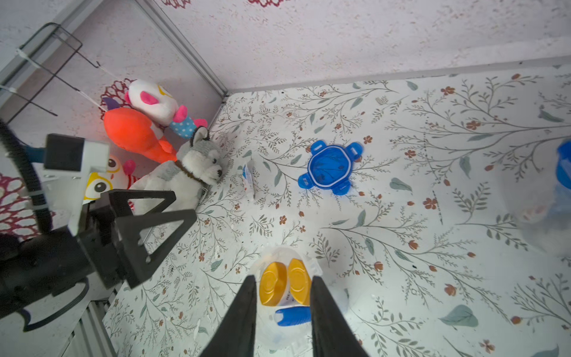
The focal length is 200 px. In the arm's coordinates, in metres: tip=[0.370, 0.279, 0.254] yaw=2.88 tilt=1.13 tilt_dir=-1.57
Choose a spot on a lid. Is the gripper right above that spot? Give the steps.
Lid: pixel (274, 277)
Where the gripper would land: (369, 310)
Gap right in the image ≈ -0.072 m
Gap up in the image ≈ 0.025 m
Image right, in the arm's axes = (cos(yaw), sin(yaw)) = (cos(2.88), sin(2.88)) = (-0.966, 0.259)
Image up, in the arm's axes = (-sin(yaw), cos(yaw)) = (-0.259, -0.966)
Move = gap right × image right + gap up × image up = -0.072 × (-0.966, 0.259) + 0.025 × (-0.259, -0.966) = (0.063, -0.043) m
Goal = tip + move = (0.370, 0.279) + (0.063, -0.043) = (0.433, 0.236) m
Distance to move = √(0.063² + (-0.043)²) = 0.076 m
Lined up (within 0.02 m)? 0.076 ≥ 0.02, so no
